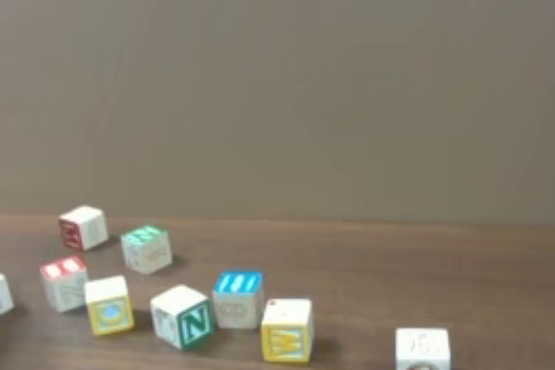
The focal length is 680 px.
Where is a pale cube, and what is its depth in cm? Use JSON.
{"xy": [422, 343], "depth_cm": 39.8}
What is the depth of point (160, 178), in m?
0.683
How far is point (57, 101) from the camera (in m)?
0.674
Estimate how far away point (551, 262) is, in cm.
53.6
